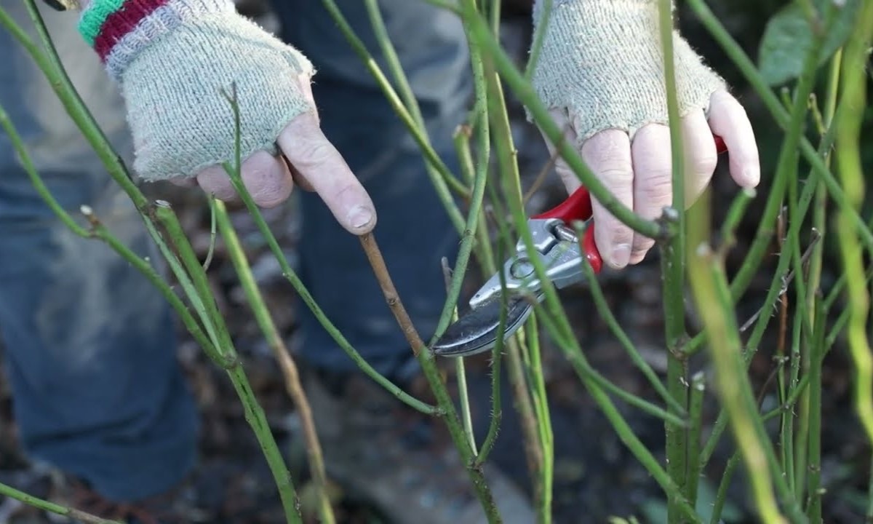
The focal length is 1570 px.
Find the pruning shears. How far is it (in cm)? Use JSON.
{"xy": [525, 279], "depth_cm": 78.3}
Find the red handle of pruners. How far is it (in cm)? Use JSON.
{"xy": [584, 213], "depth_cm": 86.0}
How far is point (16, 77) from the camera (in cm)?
108.7
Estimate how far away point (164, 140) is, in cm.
84.6
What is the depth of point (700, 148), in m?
0.79
